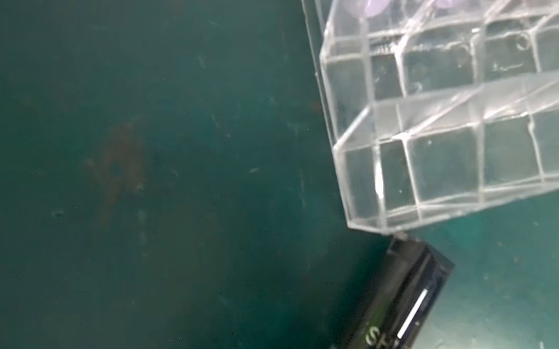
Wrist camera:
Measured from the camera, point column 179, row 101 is 0.106 meters away.
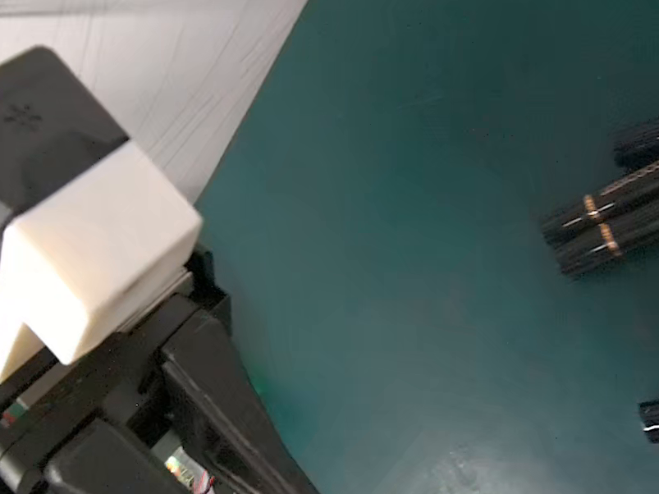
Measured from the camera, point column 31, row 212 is 0.095 meters away.
